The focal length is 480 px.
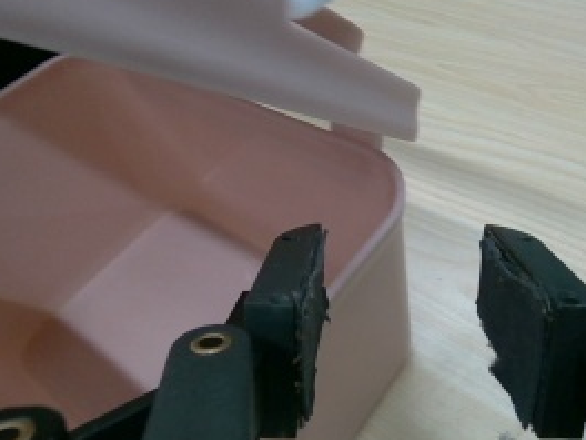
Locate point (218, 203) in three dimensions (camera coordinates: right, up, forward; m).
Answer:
(-0.050, 0.011, 0.343)

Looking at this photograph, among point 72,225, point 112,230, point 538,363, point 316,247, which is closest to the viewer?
point 538,363

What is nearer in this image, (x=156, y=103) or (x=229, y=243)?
(x=156, y=103)

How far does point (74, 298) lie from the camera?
0.334 metres

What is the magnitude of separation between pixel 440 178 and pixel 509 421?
16.5 centimetres

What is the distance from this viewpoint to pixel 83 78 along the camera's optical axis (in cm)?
28.4

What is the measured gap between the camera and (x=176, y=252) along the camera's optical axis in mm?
338

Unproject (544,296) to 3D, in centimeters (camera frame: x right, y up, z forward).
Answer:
(3.9, -1.2, 7.0)

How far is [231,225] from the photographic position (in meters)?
0.337

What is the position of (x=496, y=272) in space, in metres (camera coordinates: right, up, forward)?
(0.038, -0.010, 0.085)

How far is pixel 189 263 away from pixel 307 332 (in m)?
0.260

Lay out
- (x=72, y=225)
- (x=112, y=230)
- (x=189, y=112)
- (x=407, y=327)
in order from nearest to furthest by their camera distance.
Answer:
(x=407, y=327) → (x=189, y=112) → (x=72, y=225) → (x=112, y=230)

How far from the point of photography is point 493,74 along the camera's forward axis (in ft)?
1.248

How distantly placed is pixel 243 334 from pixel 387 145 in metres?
0.307

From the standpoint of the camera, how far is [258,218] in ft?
1.027

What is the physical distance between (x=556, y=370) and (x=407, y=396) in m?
0.186

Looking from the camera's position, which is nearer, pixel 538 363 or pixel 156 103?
pixel 538 363

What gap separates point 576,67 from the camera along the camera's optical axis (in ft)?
1.194

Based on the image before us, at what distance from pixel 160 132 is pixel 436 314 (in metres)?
0.198

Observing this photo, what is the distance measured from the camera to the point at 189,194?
0.357 m

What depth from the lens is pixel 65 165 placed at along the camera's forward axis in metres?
0.297

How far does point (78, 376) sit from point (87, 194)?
108 mm

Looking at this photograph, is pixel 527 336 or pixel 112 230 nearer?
pixel 527 336
